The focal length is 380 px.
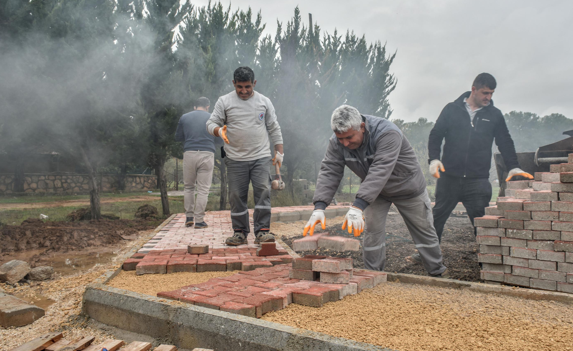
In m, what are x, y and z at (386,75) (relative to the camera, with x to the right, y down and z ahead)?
(4.85, -4.82, 18.23)

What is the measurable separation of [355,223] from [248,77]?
2.43 meters

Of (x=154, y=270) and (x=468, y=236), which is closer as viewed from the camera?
(x=154, y=270)

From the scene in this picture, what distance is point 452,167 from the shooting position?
3979 millimetres

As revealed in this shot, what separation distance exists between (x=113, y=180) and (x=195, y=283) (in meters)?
16.5

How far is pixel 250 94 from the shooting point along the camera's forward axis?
4.59m

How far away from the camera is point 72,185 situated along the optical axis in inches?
657

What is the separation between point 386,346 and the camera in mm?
1720

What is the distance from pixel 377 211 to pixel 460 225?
4375mm

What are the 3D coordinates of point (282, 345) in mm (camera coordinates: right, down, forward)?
(-20, 809, 1814)

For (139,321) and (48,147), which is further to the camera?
(48,147)

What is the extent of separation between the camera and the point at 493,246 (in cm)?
313

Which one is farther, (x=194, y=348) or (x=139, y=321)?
(x=139, y=321)

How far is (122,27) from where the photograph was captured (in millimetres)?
8040

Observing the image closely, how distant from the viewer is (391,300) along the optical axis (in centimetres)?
254

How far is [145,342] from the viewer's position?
1936mm

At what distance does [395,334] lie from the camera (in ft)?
6.25

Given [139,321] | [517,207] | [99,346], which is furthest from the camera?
[517,207]

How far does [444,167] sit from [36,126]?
732cm

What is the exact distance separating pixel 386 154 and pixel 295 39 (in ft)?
40.6

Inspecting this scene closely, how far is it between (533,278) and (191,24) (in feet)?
32.3

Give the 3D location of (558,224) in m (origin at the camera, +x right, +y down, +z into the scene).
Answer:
(2.07, 0.37, 2.85)

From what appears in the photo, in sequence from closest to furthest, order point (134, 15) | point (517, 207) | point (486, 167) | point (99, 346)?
point (99, 346) → point (517, 207) → point (486, 167) → point (134, 15)
